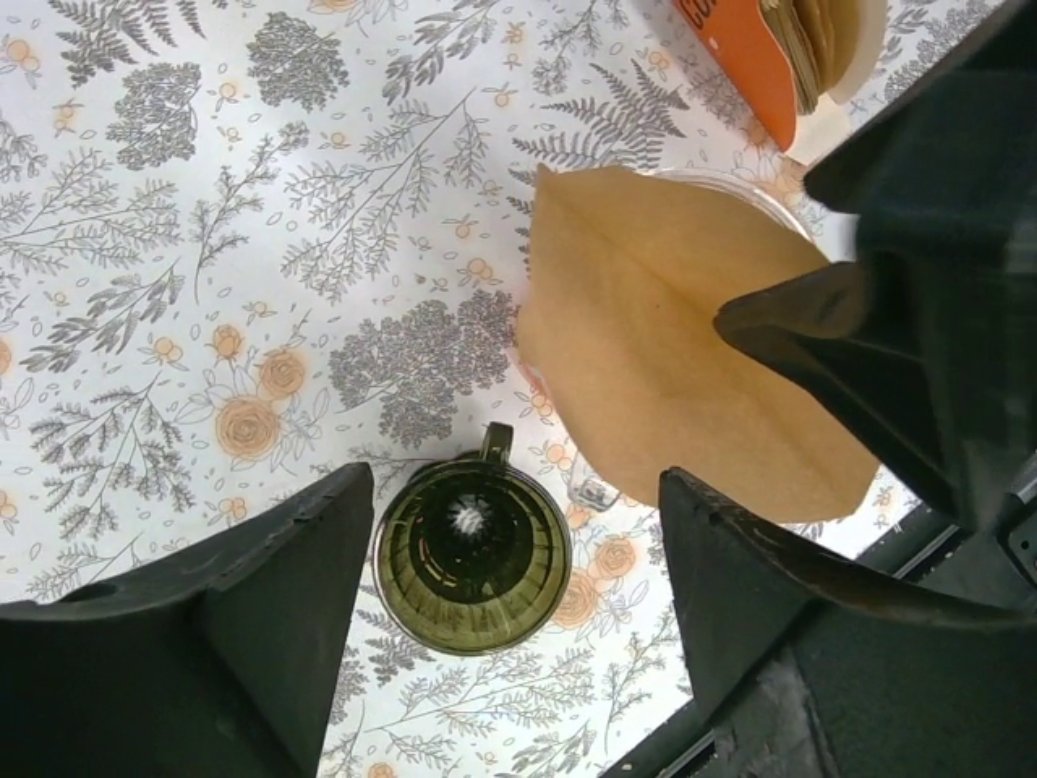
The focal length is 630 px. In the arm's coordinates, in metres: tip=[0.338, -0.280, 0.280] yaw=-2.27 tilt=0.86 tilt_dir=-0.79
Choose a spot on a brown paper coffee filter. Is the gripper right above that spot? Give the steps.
Brown paper coffee filter: pixel (639, 258)
Spot straight below the gripper: (471, 418)
Offset right in the picture ≈ 0.041 m
Offset up in the picture ≈ 0.060 m
Picture right, in the arm's axes = (cos(yaw), sin(yaw)) = (cos(-2.27), sin(-2.27)) = (-0.644, -0.765)
Picture up, in the arm's axes = (-sin(yaw), cos(yaw)) = (0.765, -0.644)
Move = offset right × picture right + offset up × picture up = 0.041 × (-0.644, -0.765) + 0.060 × (0.765, -0.644) = (0.019, -0.070) m
Target = tip + move = (0.338, -0.280) + (0.019, -0.070) = (0.357, -0.350) m
Distance to move = √(0.019² + (-0.070)²) = 0.073 m
Lined up (within 0.02 m)? 0.073 ≥ 0.02, so no
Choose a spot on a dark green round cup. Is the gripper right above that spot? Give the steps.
Dark green round cup: pixel (473, 551)
Spot straight below the gripper: (471, 418)
Offset right in the picture ≈ 0.002 m
Offset up in the picture ≈ -0.085 m
Picture right, in the arm's axes = (cos(yaw), sin(yaw)) = (cos(-2.27), sin(-2.27)) = (-0.644, -0.765)
Picture up, in the arm's axes = (-sin(yaw), cos(yaw)) = (0.765, -0.644)
Move = offset right × picture right + offset up × picture up = 0.002 × (-0.644, -0.765) + (-0.085) × (0.765, -0.644) = (-0.066, 0.053) m
Target = tip + move = (0.338, -0.280) + (-0.066, 0.053) = (0.272, -0.227) m
Distance to move = √((-0.066)² + 0.053²) = 0.085 m
Lined up (within 0.02 m)? 0.085 ≥ 0.02, so no
